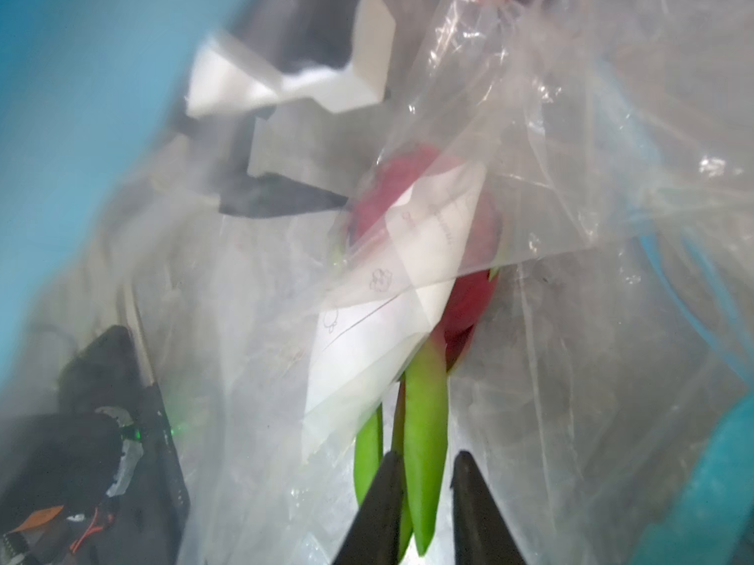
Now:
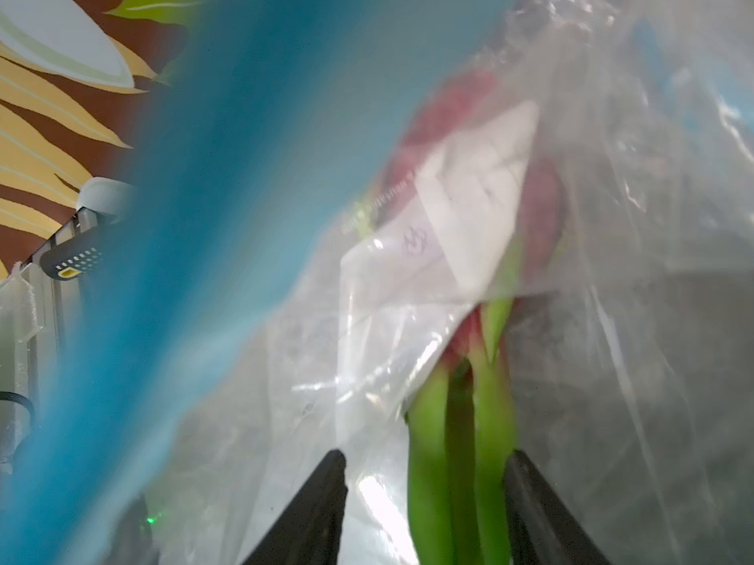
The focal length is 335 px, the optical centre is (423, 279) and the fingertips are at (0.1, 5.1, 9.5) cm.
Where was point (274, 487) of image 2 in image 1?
[270, 411]
